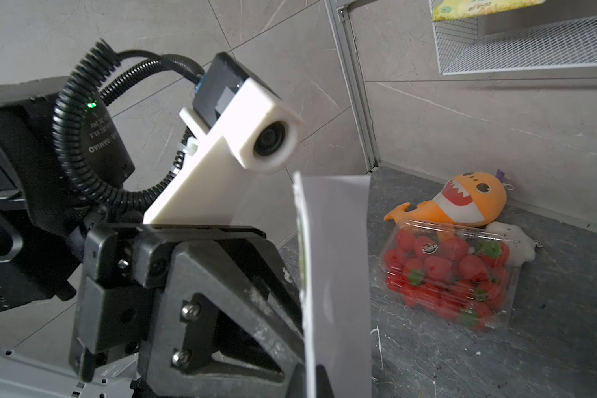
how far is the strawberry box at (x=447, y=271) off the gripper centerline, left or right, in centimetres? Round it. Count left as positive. -22
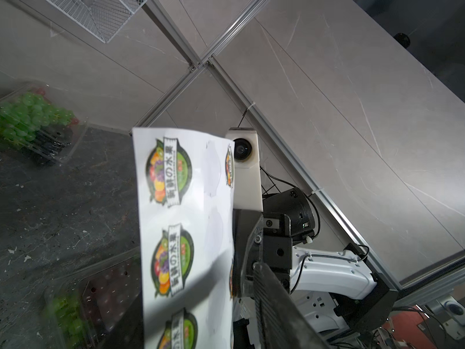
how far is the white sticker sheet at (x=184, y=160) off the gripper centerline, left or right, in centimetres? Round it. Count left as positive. +1
